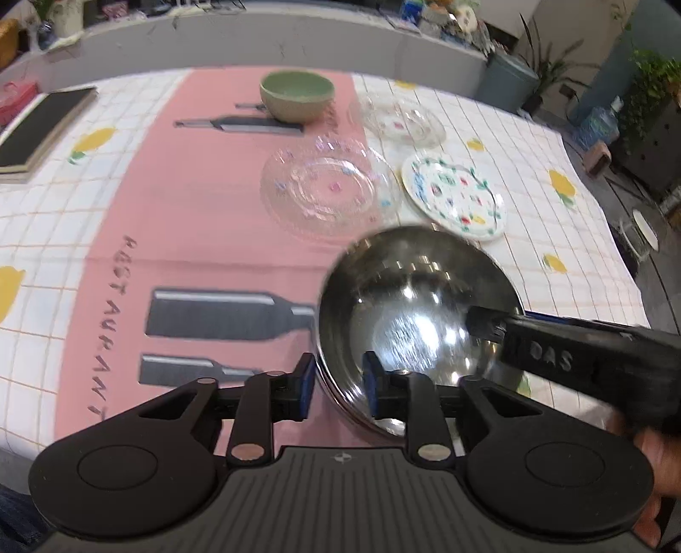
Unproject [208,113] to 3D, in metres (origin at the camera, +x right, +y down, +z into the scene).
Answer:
(-0.184, -0.238, 0.365)

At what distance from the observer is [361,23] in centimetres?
105.0

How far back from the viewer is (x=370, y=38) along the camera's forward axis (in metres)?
1.12

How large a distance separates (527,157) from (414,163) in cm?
30.5

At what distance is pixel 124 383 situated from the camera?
0.640 ft

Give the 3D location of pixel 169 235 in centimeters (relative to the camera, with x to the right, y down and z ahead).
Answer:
(-16.1, -4.8, 26.5)

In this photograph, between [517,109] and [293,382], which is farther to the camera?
[517,109]

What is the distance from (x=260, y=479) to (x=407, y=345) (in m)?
0.14

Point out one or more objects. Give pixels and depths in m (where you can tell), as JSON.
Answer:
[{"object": "dark book", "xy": [41, 127]}, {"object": "clear glass plate", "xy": [326, 187]}, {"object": "steel bowl", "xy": [409, 306], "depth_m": 0.188}, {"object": "green bowl", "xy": [298, 95]}, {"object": "white floral plate", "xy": [453, 195], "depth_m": 0.369}]

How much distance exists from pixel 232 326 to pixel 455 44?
5.547ft

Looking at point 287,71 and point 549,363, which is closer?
point 549,363

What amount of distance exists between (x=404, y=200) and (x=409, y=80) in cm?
136.7

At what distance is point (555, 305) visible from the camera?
0.33m

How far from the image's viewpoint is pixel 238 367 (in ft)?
0.74

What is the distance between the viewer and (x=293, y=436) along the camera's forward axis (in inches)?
8.17

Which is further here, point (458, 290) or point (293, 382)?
point (458, 290)

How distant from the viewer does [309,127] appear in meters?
0.38

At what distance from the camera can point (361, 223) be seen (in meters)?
0.32
